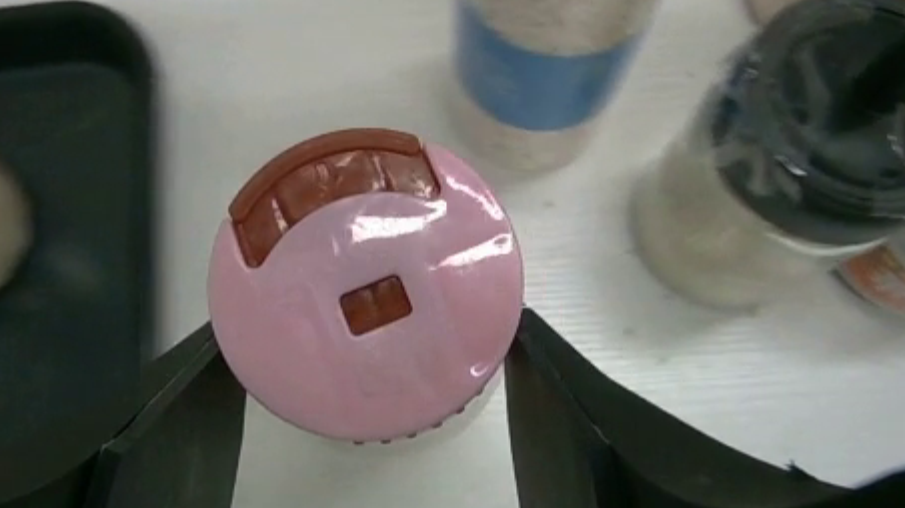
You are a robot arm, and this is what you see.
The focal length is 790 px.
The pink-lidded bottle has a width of 4.8 cm.
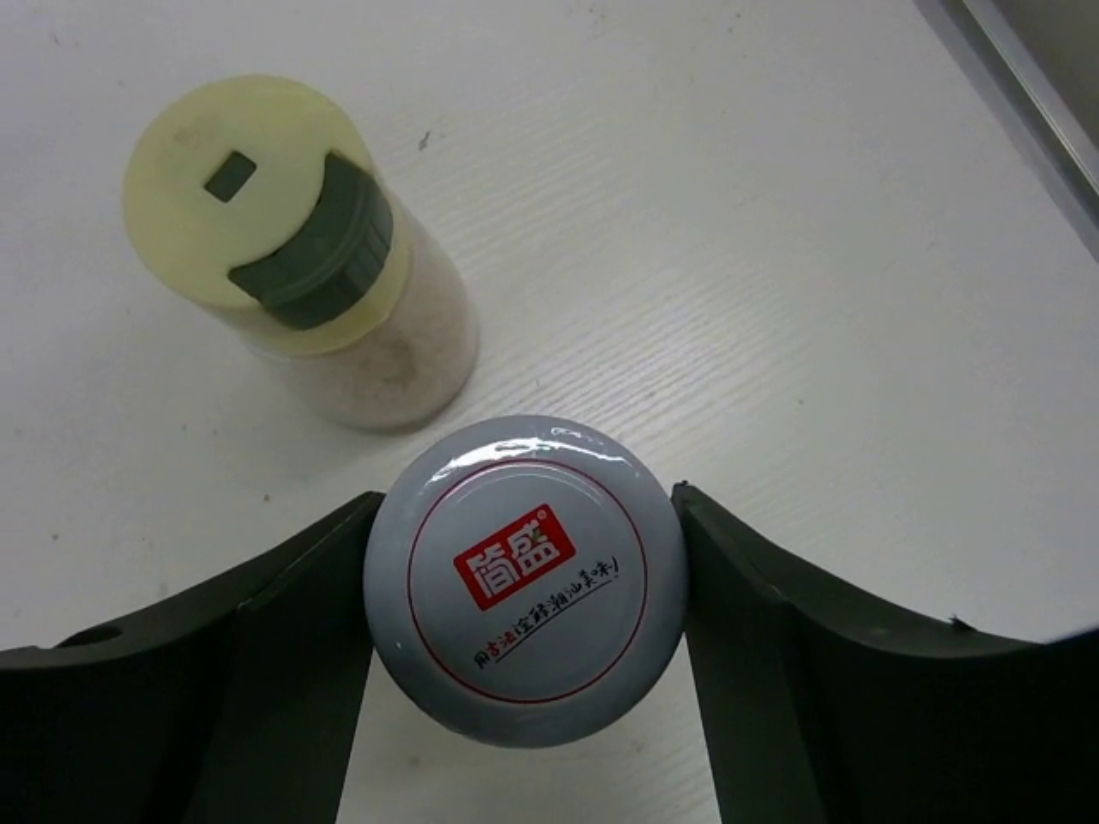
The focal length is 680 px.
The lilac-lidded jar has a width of 5.7 cm.
